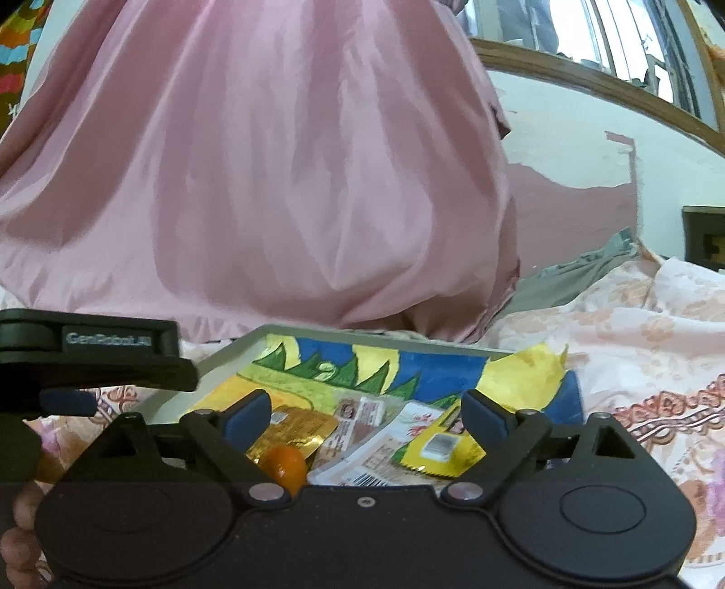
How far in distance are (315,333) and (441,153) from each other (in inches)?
11.84

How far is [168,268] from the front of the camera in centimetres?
53.3

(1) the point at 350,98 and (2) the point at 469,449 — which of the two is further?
(1) the point at 350,98

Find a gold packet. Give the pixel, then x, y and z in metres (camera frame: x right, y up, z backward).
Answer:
[300,428], at (-0.047, -0.083, -0.229)

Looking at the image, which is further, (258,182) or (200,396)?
(258,182)

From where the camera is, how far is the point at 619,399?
22.0 cm

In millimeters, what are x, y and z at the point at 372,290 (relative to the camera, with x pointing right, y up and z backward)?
(10, 35, -533)

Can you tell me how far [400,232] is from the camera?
490 millimetres

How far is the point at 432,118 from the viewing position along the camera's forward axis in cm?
42.9

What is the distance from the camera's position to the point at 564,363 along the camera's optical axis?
0.925 ft

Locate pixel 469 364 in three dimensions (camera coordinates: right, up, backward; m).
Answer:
(0.108, -0.054, -0.340)

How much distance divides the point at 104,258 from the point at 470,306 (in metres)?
0.658

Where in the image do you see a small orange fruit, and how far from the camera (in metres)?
(282,465), 0.168 metres

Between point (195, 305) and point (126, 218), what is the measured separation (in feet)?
0.765

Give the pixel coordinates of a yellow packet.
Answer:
(438, 447)

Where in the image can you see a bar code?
(369,480)

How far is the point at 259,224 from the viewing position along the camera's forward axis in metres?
0.502

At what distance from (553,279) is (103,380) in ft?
2.142

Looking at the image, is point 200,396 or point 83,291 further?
point 83,291

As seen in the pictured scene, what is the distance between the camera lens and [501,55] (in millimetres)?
516

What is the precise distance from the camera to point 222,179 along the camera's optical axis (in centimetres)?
48.3
